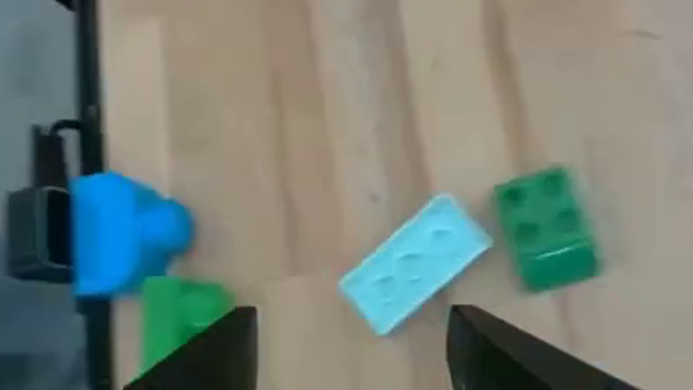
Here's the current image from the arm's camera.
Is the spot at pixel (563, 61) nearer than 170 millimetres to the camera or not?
nope

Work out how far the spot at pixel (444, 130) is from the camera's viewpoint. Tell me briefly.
Approximately 287 millimetres.

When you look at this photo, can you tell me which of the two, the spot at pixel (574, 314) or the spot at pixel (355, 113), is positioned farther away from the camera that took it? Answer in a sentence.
The spot at pixel (355, 113) is the more distant one.

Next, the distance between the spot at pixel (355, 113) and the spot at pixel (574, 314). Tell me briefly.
Estimated: 140 millimetres.

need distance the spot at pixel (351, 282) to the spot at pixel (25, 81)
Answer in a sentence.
I'd say 1530 millimetres.

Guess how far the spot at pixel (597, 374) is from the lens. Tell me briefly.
77 millimetres, roughly.

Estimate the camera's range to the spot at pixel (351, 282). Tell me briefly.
Approximately 268 millimetres.

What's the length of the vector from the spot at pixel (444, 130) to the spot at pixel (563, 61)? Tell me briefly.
~62 millimetres

